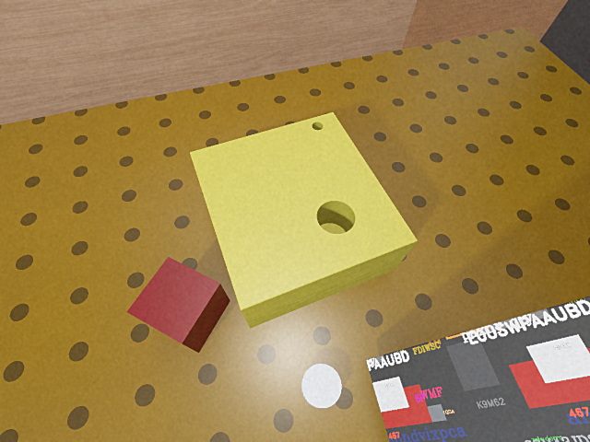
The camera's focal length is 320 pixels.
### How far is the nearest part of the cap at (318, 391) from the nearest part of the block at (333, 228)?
45 mm

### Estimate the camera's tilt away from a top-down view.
30 deg

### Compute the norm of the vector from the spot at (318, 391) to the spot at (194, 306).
107 mm

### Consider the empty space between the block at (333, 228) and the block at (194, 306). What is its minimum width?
8 mm

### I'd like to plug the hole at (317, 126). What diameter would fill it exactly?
10 mm

